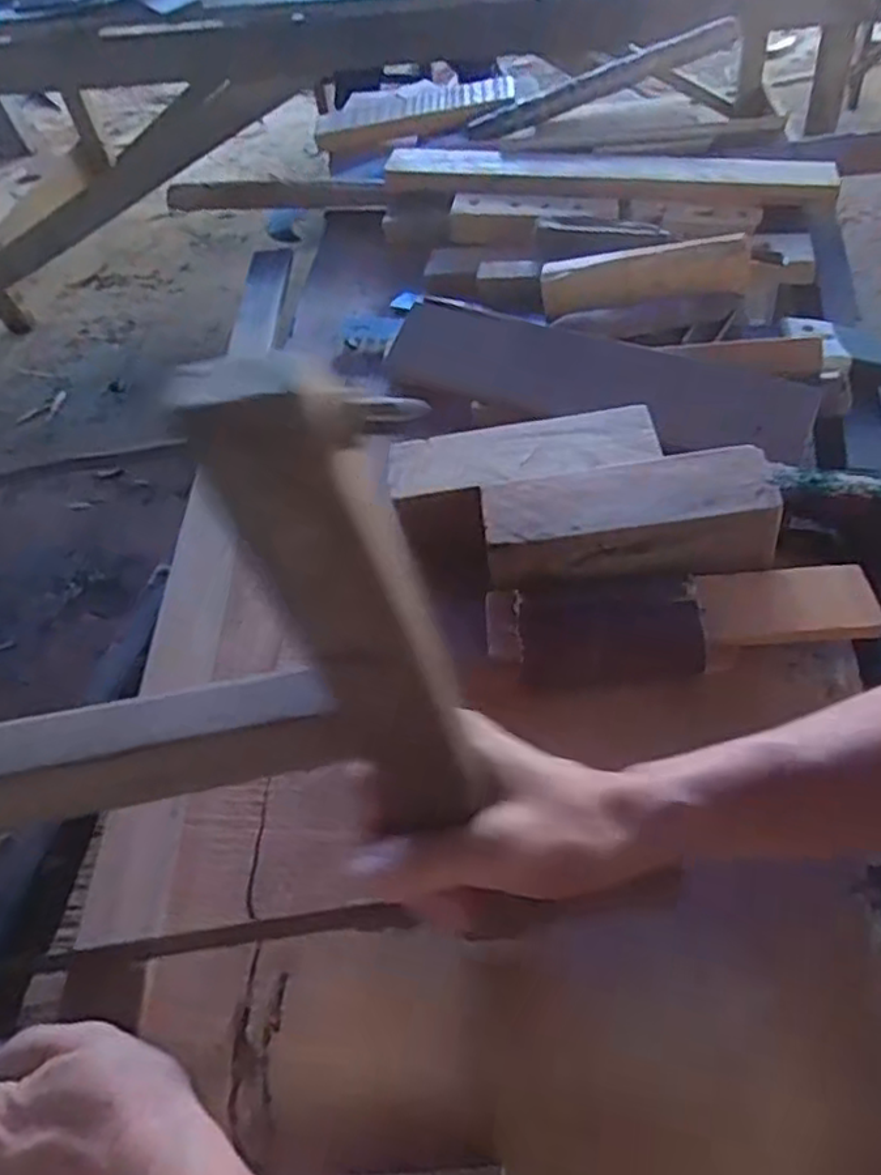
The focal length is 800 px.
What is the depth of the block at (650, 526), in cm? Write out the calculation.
Endpoints: (484, 540), (782, 504)
Physical span ~ 17.8 cm
Span in the image = sqrt((782 - 484)**2 + (540 - 504)**2) = 300 px
Distance = focal length * physical span / span in the image = 800 * 17.8 / 300 = 47.5 cm
